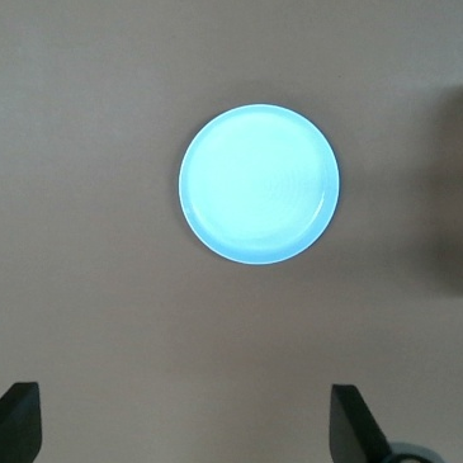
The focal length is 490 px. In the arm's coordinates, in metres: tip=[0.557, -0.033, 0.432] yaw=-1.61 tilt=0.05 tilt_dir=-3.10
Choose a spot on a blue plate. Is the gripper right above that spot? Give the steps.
Blue plate: at (258, 182)
Spot straight below the gripper: (206, 229)
Error right in the image ≈ 0.063 m
Error up in the image ≈ 0.056 m
Image right, in the arm's axes = (cos(yaw), sin(yaw)) = (cos(-1.61), sin(-1.61)) = (-0.039, -0.999)
Image up, in the arm's axes = (-sin(yaw), cos(yaw)) = (0.999, -0.039)
Move = error right × image right + error up × image up = 0.063 × (-0.039, -0.999) + 0.056 × (0.999, -0.039) = (0.053, -0.065) m
Goal = tip + move = (0.557, -0.033) + (0.053, -0.065) = (0.610, -0.098) m
Length of the move = √(0.053² + (-0.065)²) = 0.084 m
Lined up (within 0.02 m)? 0.084 ≥ 0.02, so no
